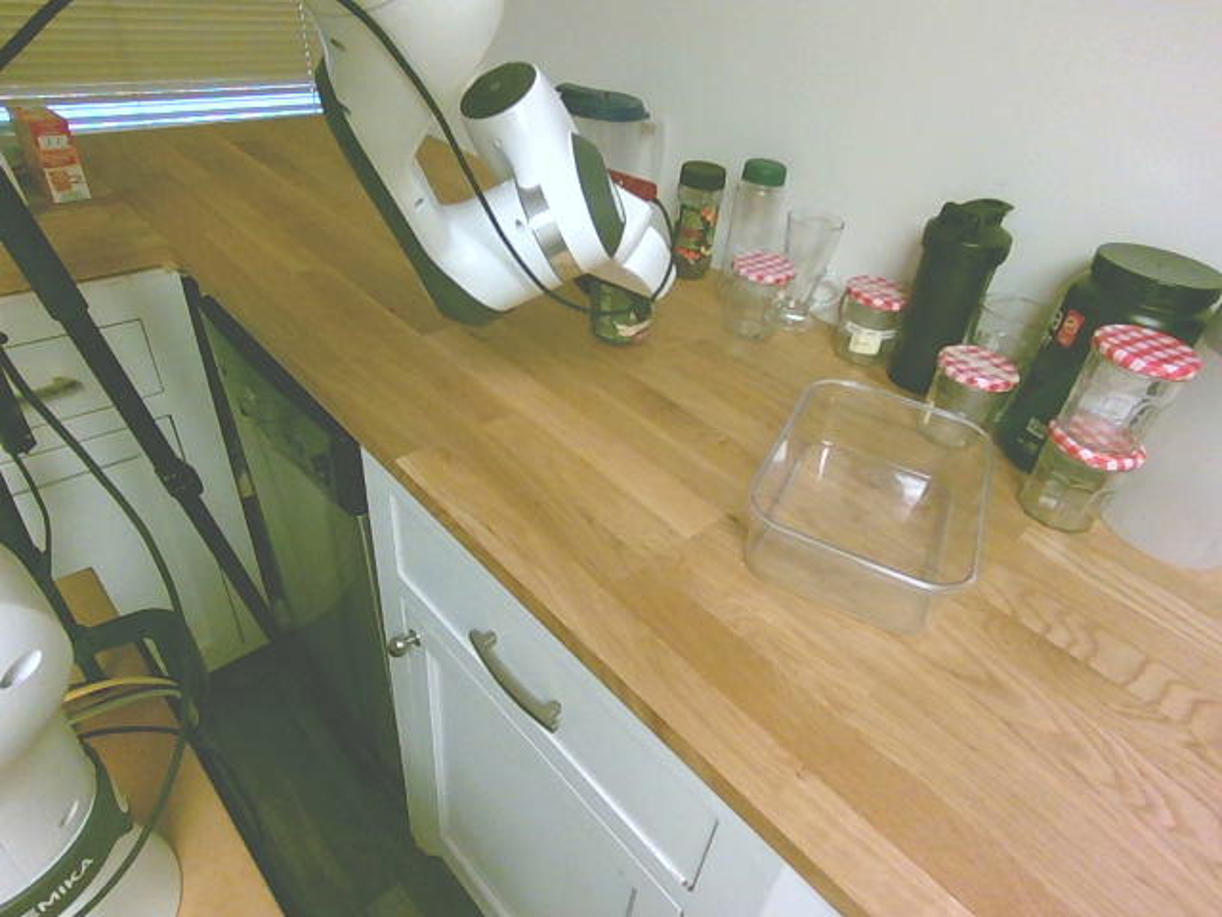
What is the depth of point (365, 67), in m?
0.43
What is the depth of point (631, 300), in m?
0.84
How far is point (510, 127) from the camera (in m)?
0.58
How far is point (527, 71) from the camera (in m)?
0.60
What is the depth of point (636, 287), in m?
0.77
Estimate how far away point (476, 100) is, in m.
0.60
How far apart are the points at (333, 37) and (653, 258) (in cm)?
37.7
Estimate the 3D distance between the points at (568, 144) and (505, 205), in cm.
8.9
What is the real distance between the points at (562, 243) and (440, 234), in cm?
10.2
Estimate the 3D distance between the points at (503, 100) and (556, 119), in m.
0.05
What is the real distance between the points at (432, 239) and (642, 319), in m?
0.32
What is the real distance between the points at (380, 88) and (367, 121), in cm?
4.8
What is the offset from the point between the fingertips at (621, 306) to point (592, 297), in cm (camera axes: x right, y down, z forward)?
-3.5, -1.1, -0.2
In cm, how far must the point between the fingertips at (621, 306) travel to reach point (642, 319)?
4.5
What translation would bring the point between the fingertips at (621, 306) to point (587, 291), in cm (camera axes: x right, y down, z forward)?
-4.1, -1.6, -1.4
